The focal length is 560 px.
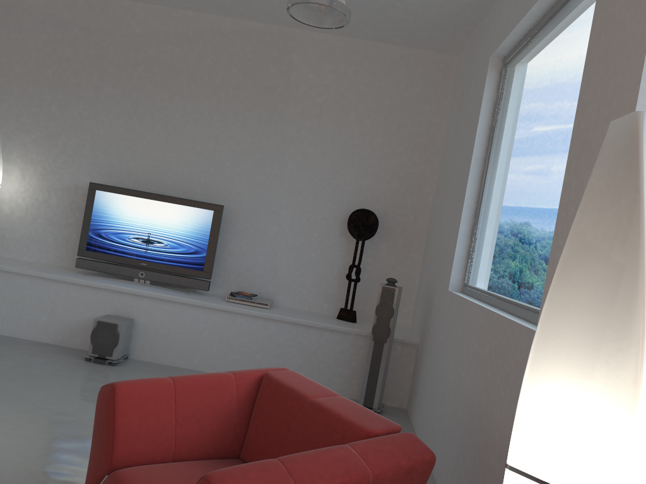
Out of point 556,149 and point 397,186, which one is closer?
point 556,149

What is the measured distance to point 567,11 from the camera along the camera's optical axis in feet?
10.1

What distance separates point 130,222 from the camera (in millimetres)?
5581

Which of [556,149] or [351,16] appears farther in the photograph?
[351,16]

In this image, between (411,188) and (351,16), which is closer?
(351,16)

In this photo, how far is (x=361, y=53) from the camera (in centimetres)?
576

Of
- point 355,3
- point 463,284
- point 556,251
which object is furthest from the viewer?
point 355,3

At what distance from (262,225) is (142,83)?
193 centimetres

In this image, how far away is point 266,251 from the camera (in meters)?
5.79

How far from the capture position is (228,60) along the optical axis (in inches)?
228

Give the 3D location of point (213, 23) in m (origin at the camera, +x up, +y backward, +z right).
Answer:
(2.26, -5.79, -1.13)

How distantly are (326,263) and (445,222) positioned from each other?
1444mm

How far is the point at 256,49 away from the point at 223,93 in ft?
1.88

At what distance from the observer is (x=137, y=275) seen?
558 centimetres

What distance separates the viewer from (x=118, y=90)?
5.82m

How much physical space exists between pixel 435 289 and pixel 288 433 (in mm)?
2638

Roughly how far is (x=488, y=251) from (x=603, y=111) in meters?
2.23

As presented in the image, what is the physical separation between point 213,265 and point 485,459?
3549mm

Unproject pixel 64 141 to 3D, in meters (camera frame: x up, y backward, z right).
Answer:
(1.05, -5.84, -2.70)

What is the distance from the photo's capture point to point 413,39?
550cm

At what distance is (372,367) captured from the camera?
15.9ft

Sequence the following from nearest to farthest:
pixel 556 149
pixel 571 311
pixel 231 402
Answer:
pixel 571 311 → pixel 231 402 → pixel 556 149

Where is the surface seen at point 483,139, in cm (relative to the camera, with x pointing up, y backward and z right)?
(78, -424, 122)
